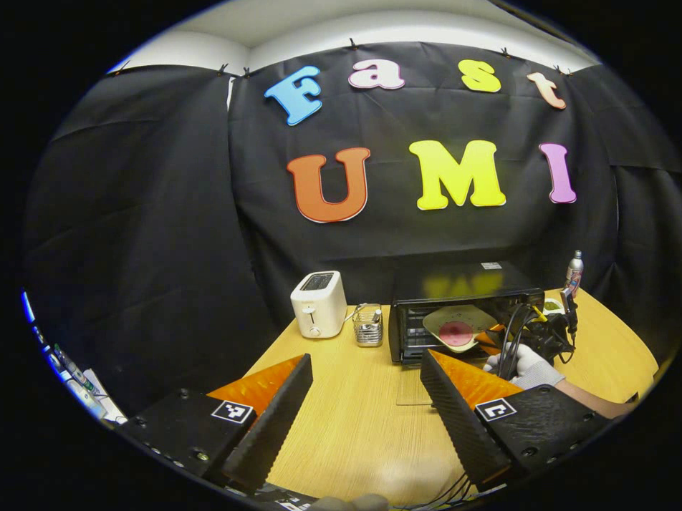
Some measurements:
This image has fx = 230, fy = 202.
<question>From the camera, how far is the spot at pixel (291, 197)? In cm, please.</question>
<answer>79.1 centimeters</answer>
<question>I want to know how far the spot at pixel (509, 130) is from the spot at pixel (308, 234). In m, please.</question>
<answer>0.890 meters</answer>
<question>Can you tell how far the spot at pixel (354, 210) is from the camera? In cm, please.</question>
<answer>75.8 centimeters</answer>
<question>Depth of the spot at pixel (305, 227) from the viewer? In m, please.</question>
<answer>0.802 meters</answer>
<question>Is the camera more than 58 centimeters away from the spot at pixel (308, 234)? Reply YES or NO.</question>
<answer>YES</answer>
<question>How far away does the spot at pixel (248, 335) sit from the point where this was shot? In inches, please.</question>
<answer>31.6 inches</answer>
